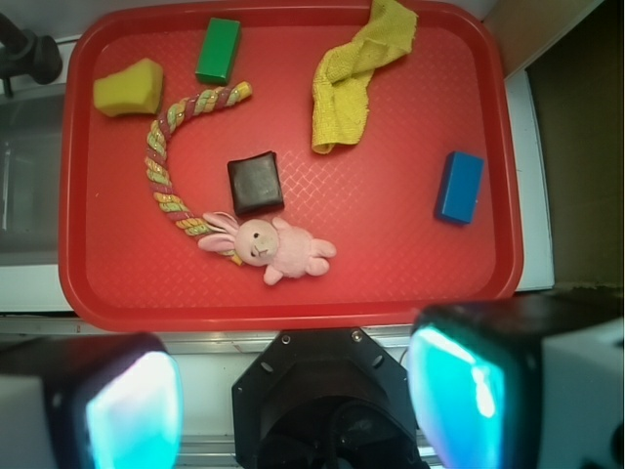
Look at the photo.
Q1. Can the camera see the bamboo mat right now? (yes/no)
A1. no

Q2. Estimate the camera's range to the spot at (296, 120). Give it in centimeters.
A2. about 30.0 cm

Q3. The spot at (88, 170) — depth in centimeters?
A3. about 29.2 cm

